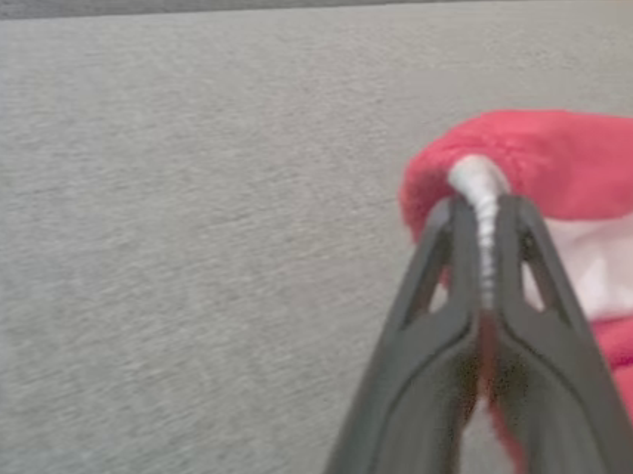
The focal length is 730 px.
Q: What's the camera's distance to pixel (113, 226), in m? Tell me briefly.
A: Looks like 0.218 metres.
Q: How far away from the viewer does pixel (164, 279) sit, in m? Tell me briefly.
A: It's roughly 0.207 metres from the lens.
Q: How far does the camera sit from pixel (571, 31), in m? Tell me briefly.
A: 0.382 metres from the camera.
Q: Compare pixel (172, 430) with pixel (27, 127): which one is closer to the camera? Tell me briefly.
A: Pretty sure it's pixel (172, 430).
Q: ok so pixel (156, 136) and pixel (241, 428), which one is further away from the camera in this shot
Tell me briefly.
A: That would be pixel (156, 136).
